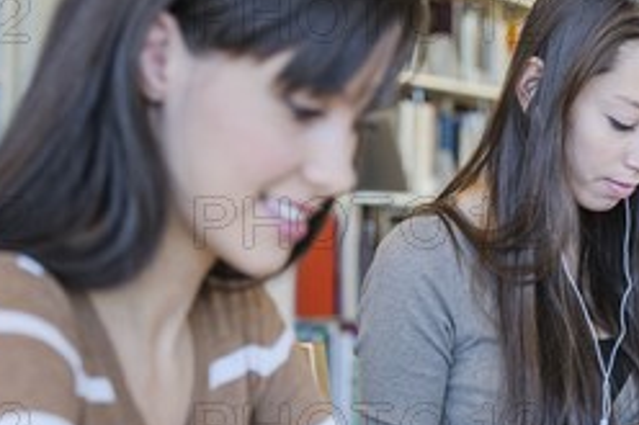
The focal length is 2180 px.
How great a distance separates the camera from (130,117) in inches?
46.7

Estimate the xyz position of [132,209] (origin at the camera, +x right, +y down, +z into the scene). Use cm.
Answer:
(-10, 0, 120)

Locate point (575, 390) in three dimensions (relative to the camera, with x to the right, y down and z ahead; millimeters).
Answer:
(254, 176, 2148)

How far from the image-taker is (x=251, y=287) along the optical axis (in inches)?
54.1

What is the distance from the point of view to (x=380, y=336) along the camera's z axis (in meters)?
2.12

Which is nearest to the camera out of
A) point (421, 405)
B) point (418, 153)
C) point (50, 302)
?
point (50, 302)

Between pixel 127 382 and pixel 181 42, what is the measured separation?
196mm

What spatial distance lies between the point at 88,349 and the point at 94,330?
1 cm

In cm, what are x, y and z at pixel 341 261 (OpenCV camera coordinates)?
(6, 13, 573)

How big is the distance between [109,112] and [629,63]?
1049 mm

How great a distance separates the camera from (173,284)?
1.28m

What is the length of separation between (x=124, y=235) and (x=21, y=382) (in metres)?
0.11

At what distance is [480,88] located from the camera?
21.5 ft

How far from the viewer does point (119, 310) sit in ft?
4.12

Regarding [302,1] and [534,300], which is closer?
[302,1]

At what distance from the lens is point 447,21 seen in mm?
6424

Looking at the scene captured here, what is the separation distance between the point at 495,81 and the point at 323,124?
18.4 ft

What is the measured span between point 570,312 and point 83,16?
106 cm

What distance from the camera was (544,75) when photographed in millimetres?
2173

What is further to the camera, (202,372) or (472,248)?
(472,248)

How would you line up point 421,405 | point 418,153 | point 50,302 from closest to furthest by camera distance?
1. point 50,302
2. point 421,405
3. point 418,153

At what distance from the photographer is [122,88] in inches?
46.7

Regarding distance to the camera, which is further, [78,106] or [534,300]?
[534,300]
